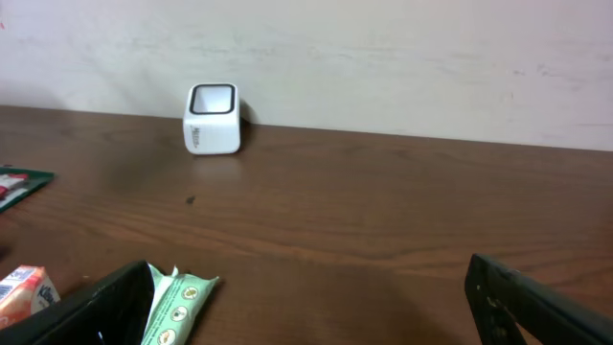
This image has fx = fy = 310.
If you had to nudge the white barcode scanner at (x=212, y=118) out of the gripper's reach, which direction, right or left, in the camera frame would you nudge it? Answer in JSON. -> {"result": "left"}
Which of the green packet at (x=182, y=292) or the white barcode scanner at (x=212, y=118) leaves more empty space between itself and the top of the image? Answer in JSON. -> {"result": "the green packet"}
Suppose the image is cut down the middle and the two halves trade places. Would the white barcode scanner at (x=212, y=118) then sit in the left-hand half? Answer in JSON. -> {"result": "no"}
